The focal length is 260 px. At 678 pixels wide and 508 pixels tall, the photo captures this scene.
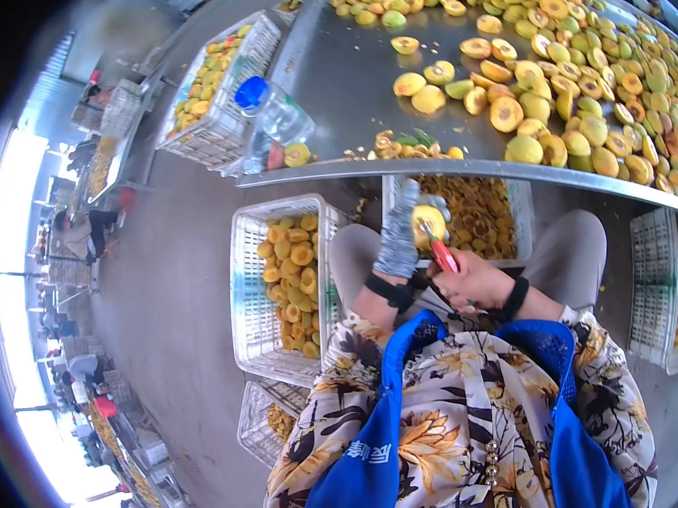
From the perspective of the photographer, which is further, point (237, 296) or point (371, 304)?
point (237, 296)

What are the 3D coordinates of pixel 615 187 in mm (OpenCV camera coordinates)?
(479, -129, 246)

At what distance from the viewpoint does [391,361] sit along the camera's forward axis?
0.801 feet

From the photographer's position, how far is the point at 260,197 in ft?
3.726

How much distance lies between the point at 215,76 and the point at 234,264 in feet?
2.022

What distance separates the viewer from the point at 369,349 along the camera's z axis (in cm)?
33.8

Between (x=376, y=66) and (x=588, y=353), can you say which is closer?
(x=588, y=353)

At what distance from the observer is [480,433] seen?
161mm

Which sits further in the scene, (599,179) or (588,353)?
(599,179)

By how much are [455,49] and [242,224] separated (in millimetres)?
817

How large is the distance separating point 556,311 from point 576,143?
1.027 feet

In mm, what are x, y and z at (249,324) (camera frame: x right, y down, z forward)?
(-312, 235, 828)

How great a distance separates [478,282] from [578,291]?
0.232 metres

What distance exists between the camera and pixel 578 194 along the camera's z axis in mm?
601

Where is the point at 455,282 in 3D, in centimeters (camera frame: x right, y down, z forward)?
(14.8, 3.6, 30.6)

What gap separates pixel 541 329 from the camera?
9.43 inches

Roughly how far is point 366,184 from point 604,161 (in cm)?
76.0

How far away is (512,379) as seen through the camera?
20.4cm

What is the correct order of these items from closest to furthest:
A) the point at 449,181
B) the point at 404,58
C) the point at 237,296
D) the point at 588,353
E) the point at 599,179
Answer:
the point at 588,353 < the point at 599,179 < the point at 404,58 < the point at 449,181 < the point at 237,296

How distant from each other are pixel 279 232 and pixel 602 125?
94.1 cm

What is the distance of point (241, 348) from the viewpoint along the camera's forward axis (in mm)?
783

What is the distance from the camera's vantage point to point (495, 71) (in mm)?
357

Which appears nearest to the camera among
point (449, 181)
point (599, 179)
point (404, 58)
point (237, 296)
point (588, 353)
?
point (588, 353)
